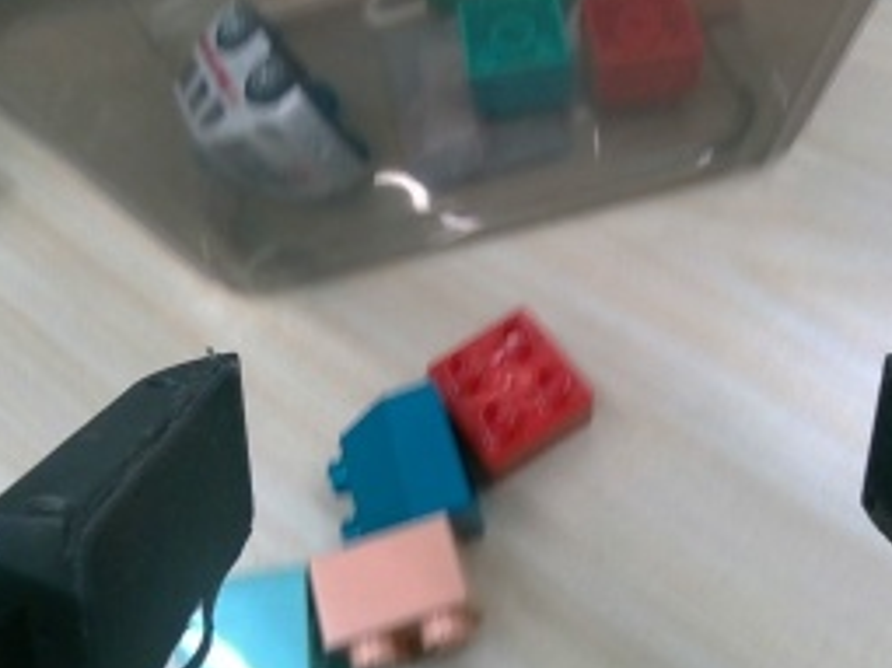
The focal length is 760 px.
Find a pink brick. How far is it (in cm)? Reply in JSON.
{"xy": [390, 585], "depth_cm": 16.1}
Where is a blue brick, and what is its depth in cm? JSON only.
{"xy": [404, 456], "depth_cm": 17.3}
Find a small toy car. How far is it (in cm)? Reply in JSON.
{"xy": [267, 96], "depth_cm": 15.5}
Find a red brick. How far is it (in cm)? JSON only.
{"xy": [508, 386], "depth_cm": 19.1}
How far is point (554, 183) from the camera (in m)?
0.218
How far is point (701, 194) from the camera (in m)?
0.233
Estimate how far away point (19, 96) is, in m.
0.140
